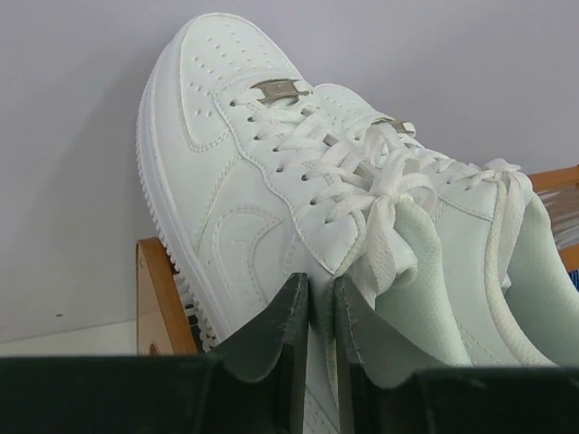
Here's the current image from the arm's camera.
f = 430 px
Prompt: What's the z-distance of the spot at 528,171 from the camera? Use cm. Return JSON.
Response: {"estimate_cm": 55.5}

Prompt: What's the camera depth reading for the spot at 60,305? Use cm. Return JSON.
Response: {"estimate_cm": 45.5}

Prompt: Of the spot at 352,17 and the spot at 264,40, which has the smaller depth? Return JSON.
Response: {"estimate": "spot at 264,40"}

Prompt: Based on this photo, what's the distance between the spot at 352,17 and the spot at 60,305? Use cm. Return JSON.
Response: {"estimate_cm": 39.8}

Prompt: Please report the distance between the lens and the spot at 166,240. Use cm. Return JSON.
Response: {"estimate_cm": 22.5}

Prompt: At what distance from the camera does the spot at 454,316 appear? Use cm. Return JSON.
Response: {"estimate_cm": 17.4}

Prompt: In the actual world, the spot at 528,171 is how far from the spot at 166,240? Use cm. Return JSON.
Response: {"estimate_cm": 51.3}

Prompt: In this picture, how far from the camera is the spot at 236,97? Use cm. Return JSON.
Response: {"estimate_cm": 21.3}

